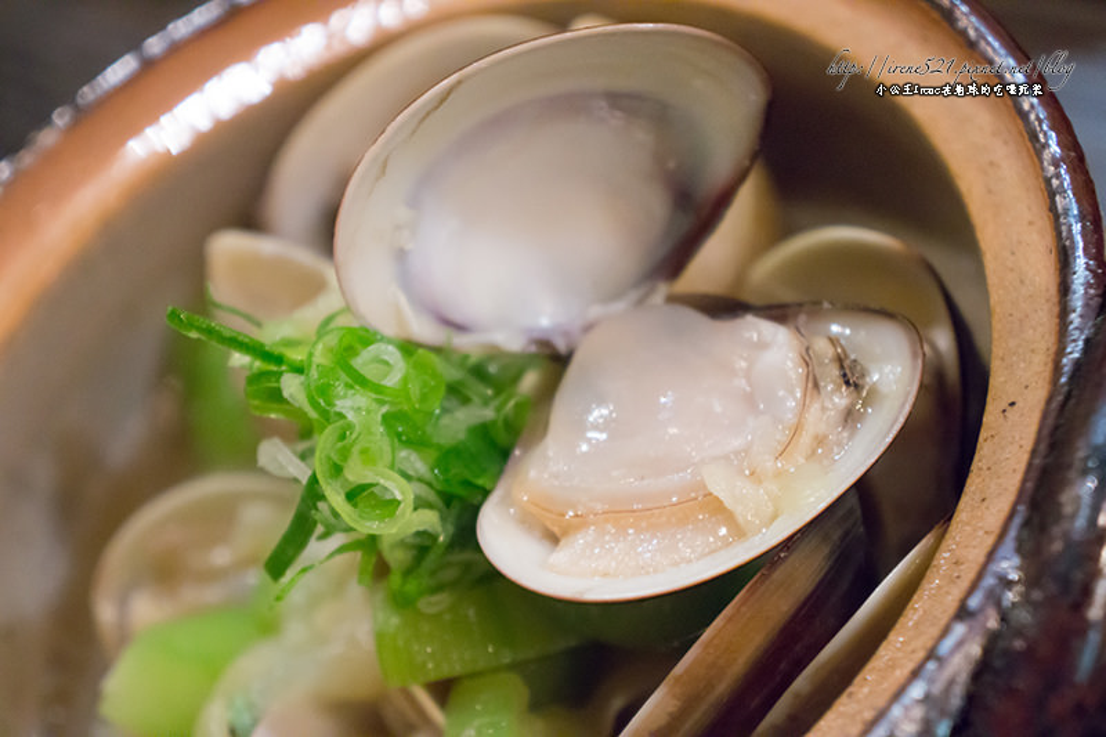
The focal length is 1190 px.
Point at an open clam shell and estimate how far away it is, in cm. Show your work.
Pixel: (701, 501)
Edges: (494, 563), (921, 360)
Size in the image = √((921 − 494)² + (563 − 360)²) = 473 px
Actual size ≈ 4.0 cm
Depth = focal length × actual size / size in the image = 1190 × 4.0 / 473 = 10.1 cm
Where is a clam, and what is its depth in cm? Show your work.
Pixel: (546, 187)
Edges: (343, 291), (762, 71)
Size in the image = √((762 − 343)² + (291 − 71)²) = 473 px
Actual size ≈ 4.6 cm
Depth = focal length × actual size / size in the image = 1190 × 4.6 / 473 = 11.6 cm
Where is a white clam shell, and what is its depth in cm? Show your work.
Pixel: (801, 506)
Edges: (523, 585), (921, 369)
Size in the image = √((921 − 523)² + (585 − 369)²) = 453 px
Actual size ≈ 3.8 cm
Depth = focal length × actual size / size in the image = 1190 × 3.8 / 453 = 10.0 cm
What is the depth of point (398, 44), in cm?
13.1
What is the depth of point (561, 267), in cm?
12.0
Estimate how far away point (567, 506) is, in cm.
10.5
